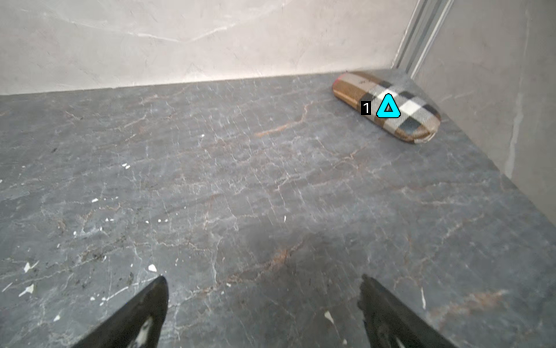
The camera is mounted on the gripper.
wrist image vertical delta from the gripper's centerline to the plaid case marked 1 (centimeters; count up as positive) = +4.8
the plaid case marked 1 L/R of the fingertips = right
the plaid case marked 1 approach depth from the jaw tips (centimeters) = 21.2
